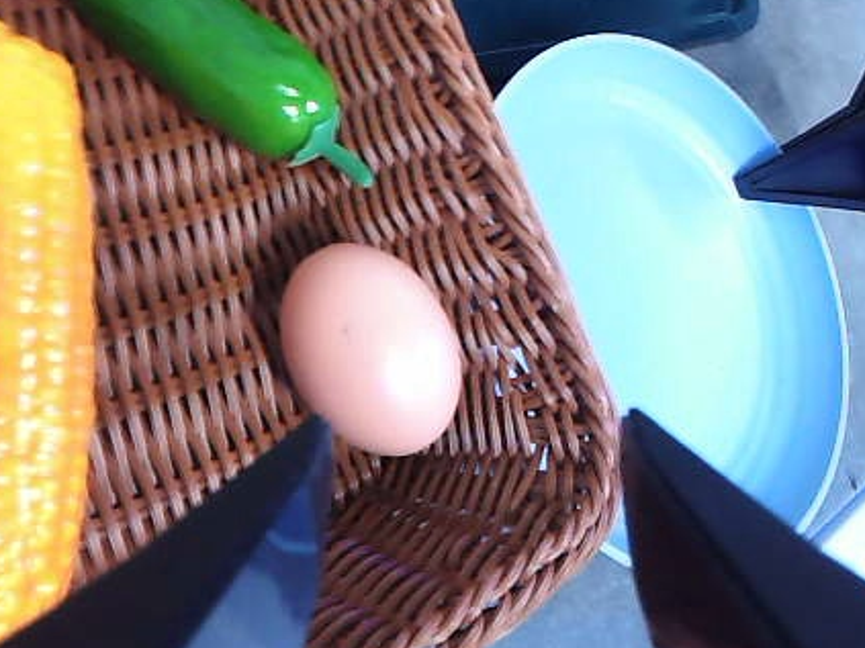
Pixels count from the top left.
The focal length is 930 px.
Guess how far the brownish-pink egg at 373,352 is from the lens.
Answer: ~0.233 meters
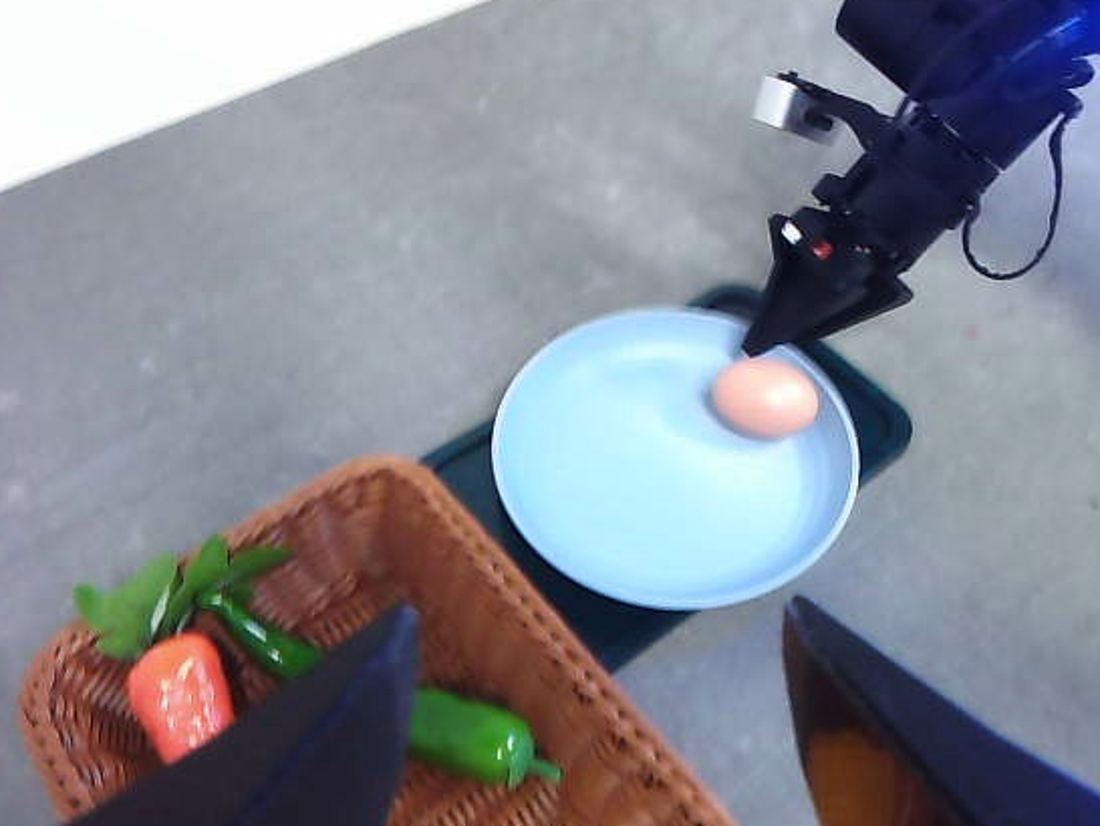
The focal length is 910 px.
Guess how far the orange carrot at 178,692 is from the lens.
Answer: ~0.378 meters
